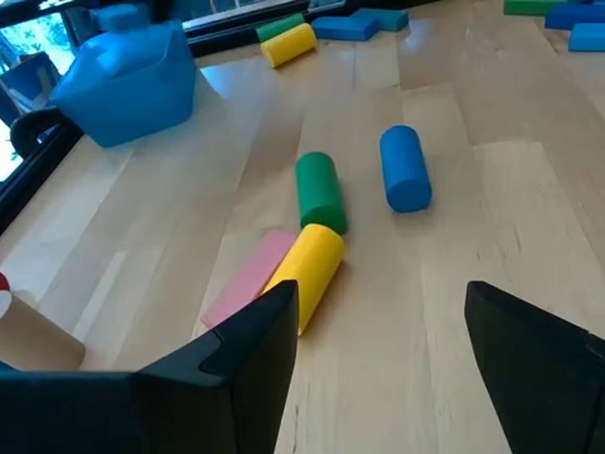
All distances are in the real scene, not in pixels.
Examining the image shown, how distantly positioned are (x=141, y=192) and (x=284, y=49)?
23.5cm

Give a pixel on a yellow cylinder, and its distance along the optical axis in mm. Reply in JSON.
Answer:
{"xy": [311, 267], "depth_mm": 231}

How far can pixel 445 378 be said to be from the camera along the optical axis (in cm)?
19.1

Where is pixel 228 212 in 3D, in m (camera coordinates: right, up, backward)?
(-0.057, 0.011, -0.328)

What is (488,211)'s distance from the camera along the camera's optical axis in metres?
0.252

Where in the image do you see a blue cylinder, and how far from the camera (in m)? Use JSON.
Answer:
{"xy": [405, 167], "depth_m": 0.258}

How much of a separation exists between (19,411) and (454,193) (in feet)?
0.881

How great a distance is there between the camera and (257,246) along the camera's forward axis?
0.961 feet

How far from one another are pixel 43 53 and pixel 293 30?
2.795m

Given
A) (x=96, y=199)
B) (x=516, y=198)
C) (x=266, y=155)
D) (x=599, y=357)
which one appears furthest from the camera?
(x=96, y=199)

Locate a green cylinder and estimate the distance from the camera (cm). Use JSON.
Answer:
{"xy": [320, 191], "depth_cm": 26.8}

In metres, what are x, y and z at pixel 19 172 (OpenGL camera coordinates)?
(-0.295, 0.057, -0.449)

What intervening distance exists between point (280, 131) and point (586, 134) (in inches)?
9.92

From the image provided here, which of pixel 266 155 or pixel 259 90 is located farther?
pixel 259 90

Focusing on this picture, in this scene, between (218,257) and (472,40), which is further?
(472,40)

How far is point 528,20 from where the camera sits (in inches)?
15.81

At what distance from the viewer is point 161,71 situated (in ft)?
1.393

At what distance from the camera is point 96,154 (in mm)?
468

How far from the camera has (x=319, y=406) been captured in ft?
0.661

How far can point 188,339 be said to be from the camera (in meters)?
0.254
